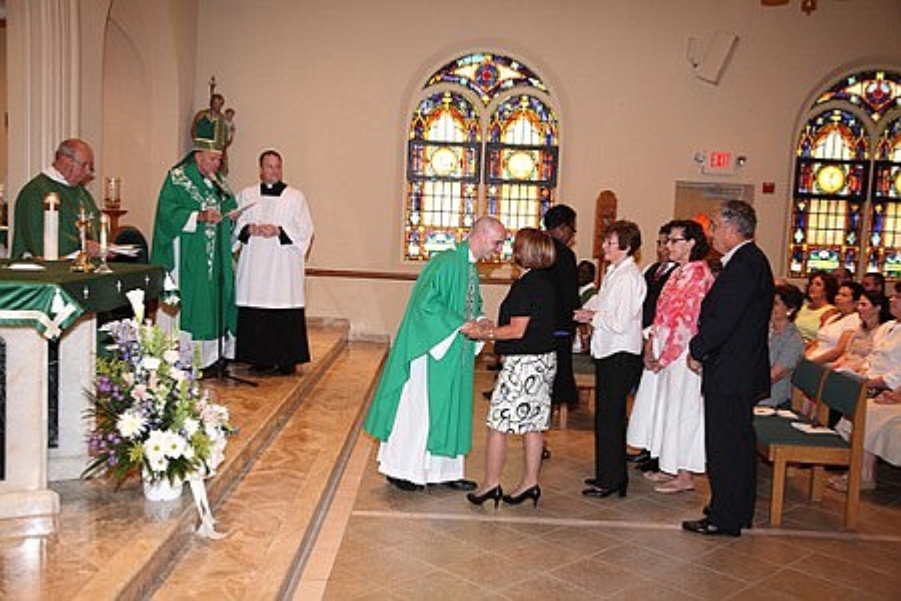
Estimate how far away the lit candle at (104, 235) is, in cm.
477.3
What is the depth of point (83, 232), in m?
4.617
